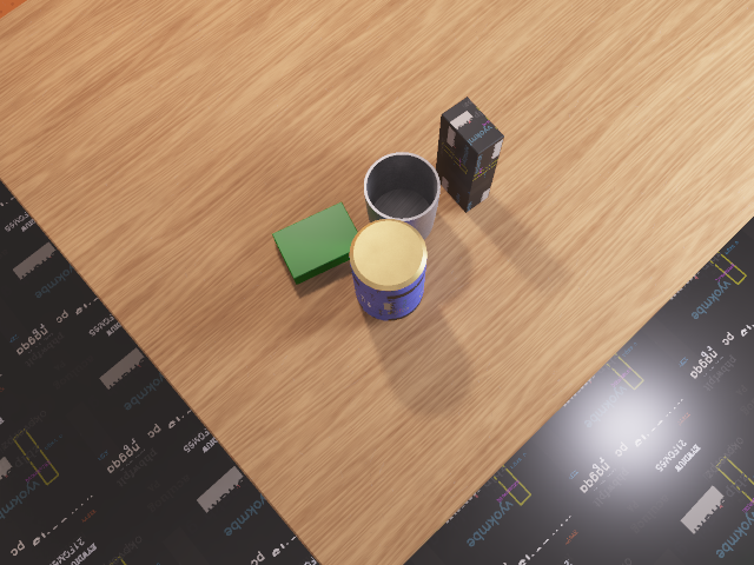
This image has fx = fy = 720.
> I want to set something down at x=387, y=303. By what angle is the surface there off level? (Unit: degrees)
90
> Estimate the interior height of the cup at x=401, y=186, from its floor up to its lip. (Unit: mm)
74
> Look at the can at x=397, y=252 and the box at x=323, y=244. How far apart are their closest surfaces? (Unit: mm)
14
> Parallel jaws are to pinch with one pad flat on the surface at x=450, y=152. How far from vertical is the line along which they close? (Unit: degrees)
90
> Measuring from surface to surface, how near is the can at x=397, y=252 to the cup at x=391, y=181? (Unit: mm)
9
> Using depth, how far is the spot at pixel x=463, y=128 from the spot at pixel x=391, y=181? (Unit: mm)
129
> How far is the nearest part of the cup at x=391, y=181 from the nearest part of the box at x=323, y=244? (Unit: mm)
17
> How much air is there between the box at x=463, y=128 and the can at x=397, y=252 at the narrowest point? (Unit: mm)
88
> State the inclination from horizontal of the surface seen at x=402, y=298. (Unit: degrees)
90
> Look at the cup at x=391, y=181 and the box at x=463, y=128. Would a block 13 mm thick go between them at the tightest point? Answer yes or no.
Yes.
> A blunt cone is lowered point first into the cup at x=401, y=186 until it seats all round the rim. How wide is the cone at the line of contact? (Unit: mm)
73
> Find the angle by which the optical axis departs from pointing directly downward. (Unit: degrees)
19
